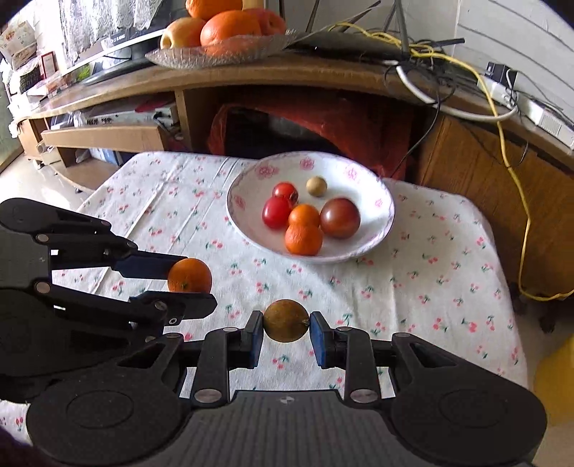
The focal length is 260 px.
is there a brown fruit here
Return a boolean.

True

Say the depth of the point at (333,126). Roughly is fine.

The point at (333,126) sits about 37 centimeters away.

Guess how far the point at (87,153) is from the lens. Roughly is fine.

The camera is 71 centimeters from the point at (87,153).

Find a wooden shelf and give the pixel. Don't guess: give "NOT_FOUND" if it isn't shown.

(250,77)

